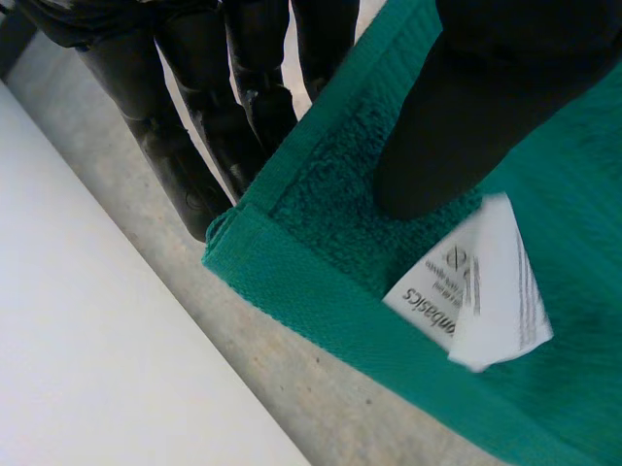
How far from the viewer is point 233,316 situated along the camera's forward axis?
2.086ft

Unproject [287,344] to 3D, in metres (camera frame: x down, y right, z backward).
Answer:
(0.168, -0.038, -0.594)

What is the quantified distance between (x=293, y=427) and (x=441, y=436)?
210 millimetres

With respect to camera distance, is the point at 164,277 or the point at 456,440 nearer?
the point at 456,440

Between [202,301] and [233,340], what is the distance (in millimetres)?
90

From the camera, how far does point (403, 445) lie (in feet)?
1.650

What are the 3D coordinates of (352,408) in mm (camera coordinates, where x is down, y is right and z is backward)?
(243, 57, -537)

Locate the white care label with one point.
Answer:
(486, 281)

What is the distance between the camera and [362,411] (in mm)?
531

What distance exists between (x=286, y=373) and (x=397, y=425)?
177mm

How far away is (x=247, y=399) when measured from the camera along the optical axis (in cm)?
59.1

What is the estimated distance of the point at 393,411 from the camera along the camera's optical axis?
20.35 inches

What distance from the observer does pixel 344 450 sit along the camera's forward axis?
52.9 cm

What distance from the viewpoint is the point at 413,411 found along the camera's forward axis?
0.509 meters

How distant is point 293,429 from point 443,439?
0.212 metres

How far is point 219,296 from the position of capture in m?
0.651
